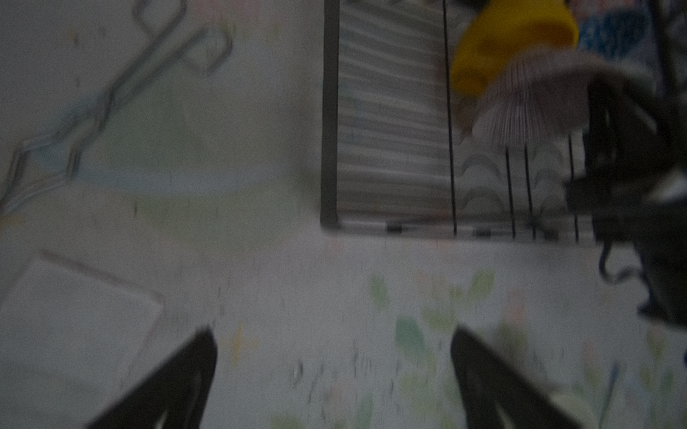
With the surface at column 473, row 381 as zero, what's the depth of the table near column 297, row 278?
14.3 cm
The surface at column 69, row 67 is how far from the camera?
19.1 cm
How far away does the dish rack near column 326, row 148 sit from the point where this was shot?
24.4 cm
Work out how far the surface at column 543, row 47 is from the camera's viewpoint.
21.8 cm
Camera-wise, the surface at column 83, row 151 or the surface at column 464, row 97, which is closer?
The surface at column 83, row 151
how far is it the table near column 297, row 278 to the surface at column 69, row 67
24.4 cm
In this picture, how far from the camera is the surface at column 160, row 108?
20.8 cm
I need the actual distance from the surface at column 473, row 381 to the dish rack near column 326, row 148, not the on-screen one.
20.4 cm
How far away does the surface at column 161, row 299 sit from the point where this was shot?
19.3 cm
